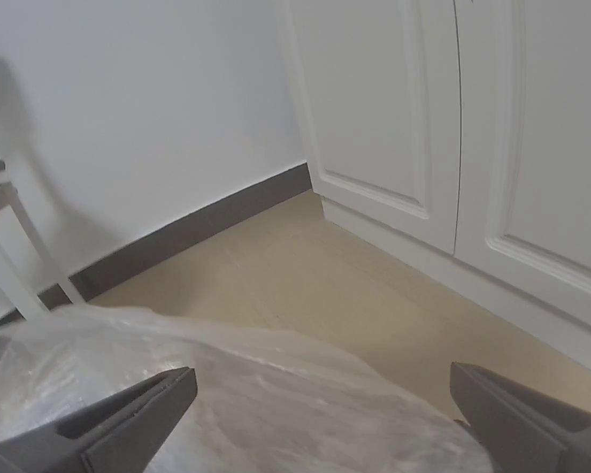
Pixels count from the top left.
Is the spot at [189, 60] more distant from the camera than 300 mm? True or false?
true
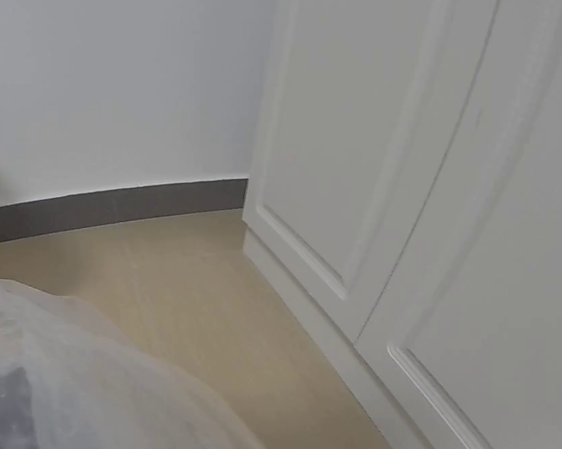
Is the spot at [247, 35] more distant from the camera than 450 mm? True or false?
true
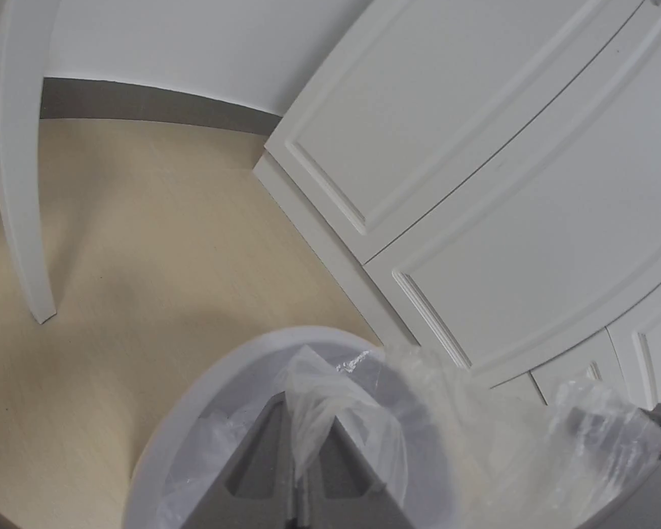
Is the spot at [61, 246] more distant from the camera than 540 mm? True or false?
false
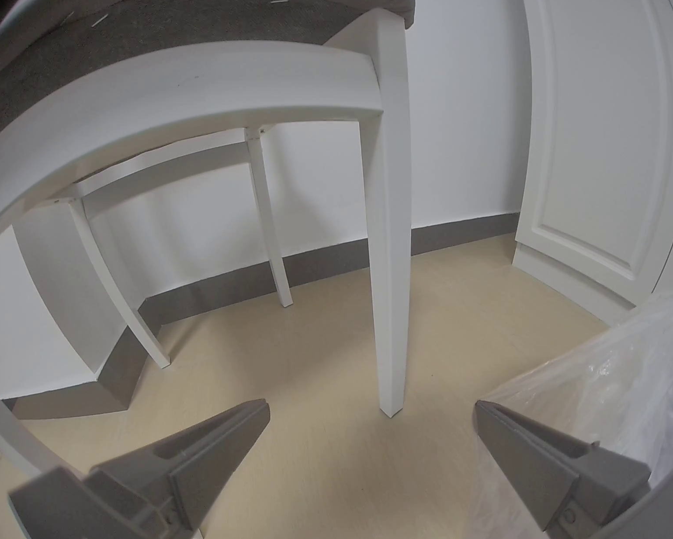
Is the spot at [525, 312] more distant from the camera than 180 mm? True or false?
true
